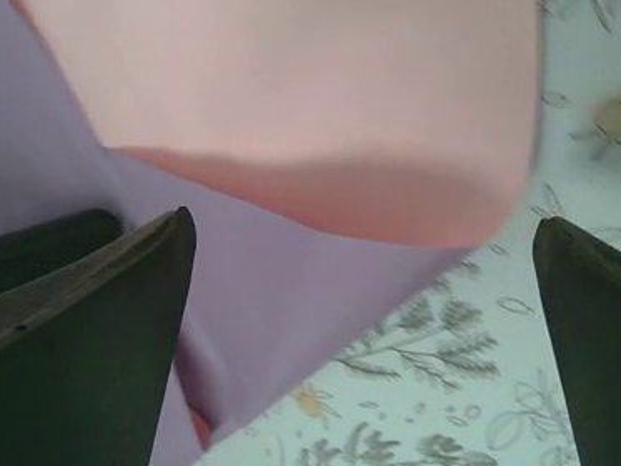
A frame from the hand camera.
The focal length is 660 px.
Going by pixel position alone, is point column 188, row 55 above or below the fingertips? above
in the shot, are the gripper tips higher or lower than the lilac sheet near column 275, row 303 higher
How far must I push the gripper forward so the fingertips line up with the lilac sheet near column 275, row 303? 32 mm
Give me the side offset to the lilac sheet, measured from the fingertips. left: 34 mm
